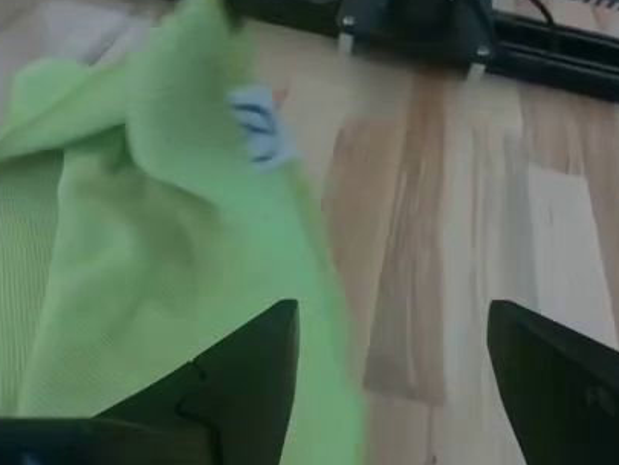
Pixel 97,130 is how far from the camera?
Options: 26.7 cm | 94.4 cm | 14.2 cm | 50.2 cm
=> 26.7 cm
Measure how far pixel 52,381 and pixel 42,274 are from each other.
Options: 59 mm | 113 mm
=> 59 mm
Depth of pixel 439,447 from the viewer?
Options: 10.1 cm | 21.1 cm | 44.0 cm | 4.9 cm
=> 21.1 cm
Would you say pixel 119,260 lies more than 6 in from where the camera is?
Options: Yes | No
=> Yes
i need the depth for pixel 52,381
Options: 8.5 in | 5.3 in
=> 8.5 in
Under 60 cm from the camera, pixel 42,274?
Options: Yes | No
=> Yes
